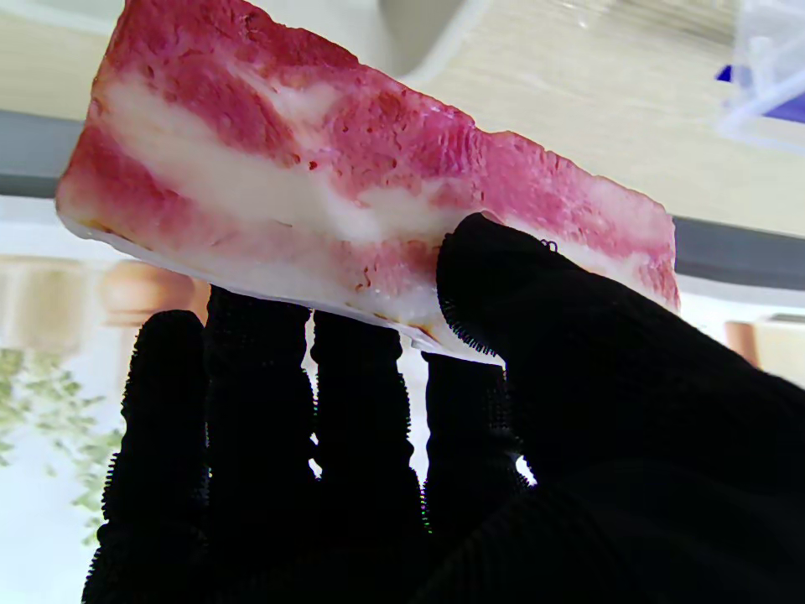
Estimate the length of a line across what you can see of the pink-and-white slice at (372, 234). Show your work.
Physical span ~ 5.2 cm
Edges: (345, 315), (420, 94)
Span in pixels = sqrt((420 - 345)**2 + (315 - 94)**2) = 233 px
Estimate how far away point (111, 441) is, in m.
0.37
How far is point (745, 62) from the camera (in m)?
0.20
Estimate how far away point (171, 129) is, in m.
0.09
